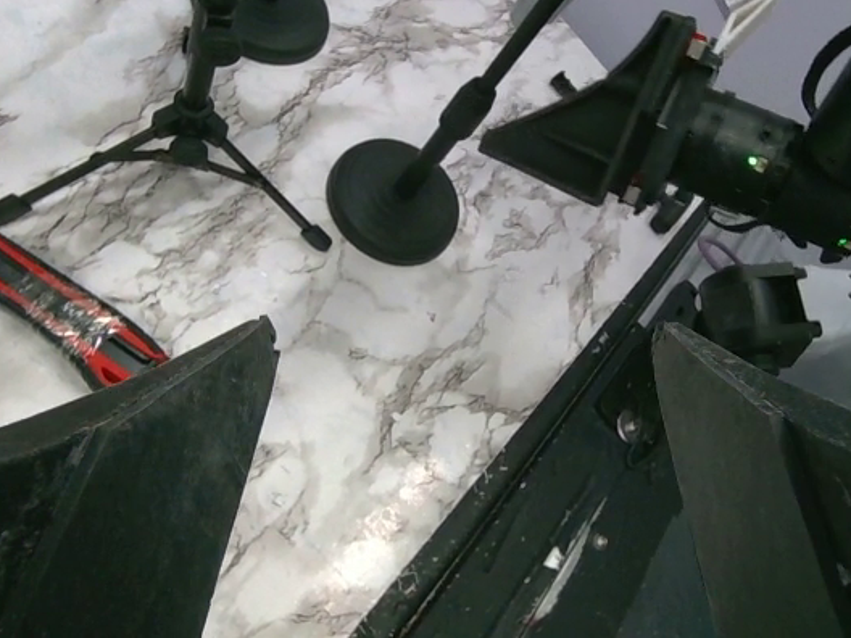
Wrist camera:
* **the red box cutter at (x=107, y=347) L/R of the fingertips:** left
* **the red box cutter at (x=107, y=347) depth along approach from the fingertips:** 0.105 meters
